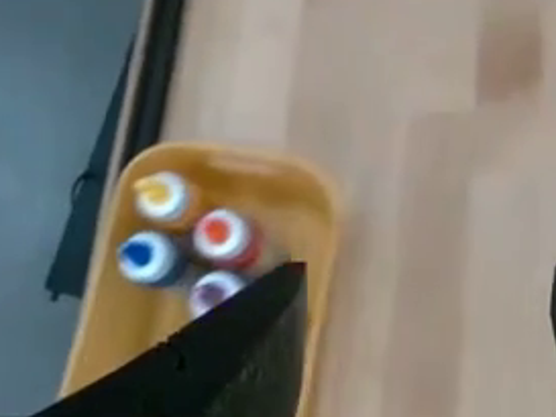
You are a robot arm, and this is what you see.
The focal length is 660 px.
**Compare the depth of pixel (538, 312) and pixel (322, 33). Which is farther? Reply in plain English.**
Pixel (322, 33) is more distant.

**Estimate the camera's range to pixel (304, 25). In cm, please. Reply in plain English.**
Close to 51.6 centimeters.

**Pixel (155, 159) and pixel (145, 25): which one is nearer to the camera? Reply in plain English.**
The closer one is pixel (155, 159).

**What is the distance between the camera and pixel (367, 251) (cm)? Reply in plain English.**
It's 46.5 centimeters away.

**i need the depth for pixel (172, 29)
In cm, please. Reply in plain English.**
Close to 53.4 centimeters.

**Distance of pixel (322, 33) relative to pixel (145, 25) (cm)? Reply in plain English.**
It comes to 14.1 centimeters.

